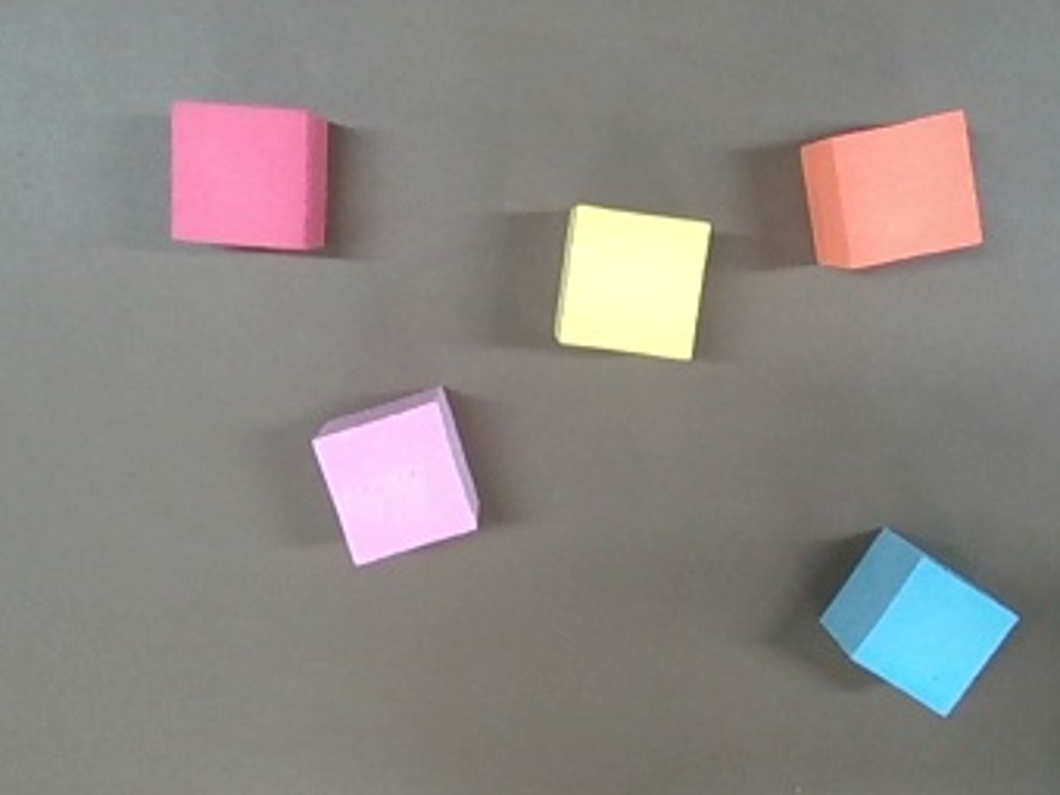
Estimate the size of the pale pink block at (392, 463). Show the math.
True size ≈ 6.6 cm
Endpoints: (376, 410), (418, 547)
Size in pixels = √((418 - 376)² + (547 - 410)²) = 143 px
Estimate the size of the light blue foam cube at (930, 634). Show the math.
True size ≈ 7.7 cm
Endpoints: (850, 580), (981, 669)
Size in pixels = √((981 - 850)² + (669 - 580)²) = 158 px
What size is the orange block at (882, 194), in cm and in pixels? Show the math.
True size ≈ 7.4 cm
Endpoints: (811, 209), (973, 176)
Size in pixels = √((973 - 811)² + (209 - 176)²) = 165 px
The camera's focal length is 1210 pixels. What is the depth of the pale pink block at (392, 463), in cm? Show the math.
Distance from the camera = focal length × true size / size in pixels = 1210 × 6.6 / 143 = 55.8 cm
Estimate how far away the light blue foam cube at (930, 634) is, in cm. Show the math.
Distance from the camera = focal length × true size / size in pixels = 1210 × 7.7 / 158 = 59.0 cm
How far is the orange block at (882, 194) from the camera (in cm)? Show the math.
Distance from the camera = focal length × true size / size in pixels = 1210 × 7.4 / 165 = 54.3 cm
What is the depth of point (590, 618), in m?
0.637
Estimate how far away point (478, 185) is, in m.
0.591
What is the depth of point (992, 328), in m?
0.620
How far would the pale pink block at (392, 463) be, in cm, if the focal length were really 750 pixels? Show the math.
Distance from the camera = focal length × true size / size in pixels = 750 × 6.6 / 143 = 34.6 cm
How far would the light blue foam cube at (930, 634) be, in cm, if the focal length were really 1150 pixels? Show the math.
Distance from the camera = focal length × true size / size in pixels = 1150 × 7.7 / 158 = 56.0 cm
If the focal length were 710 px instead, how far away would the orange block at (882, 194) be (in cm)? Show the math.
Distance from the camera = focal length × true size / size in pixels = 710 × 7.4 / 165 = 31.8 cm
